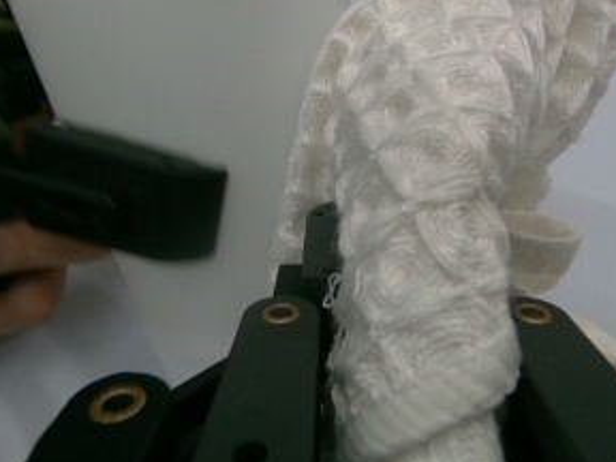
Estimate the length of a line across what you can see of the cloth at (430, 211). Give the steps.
Real size ≈ 6.8 cm
Edges: (287, 179), (577, 245)
Size in the image = √((577 - 287)² + (245 - 179)²) = 297 px
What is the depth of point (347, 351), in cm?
6.7
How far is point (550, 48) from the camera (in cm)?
8.5
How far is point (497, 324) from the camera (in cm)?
6.1
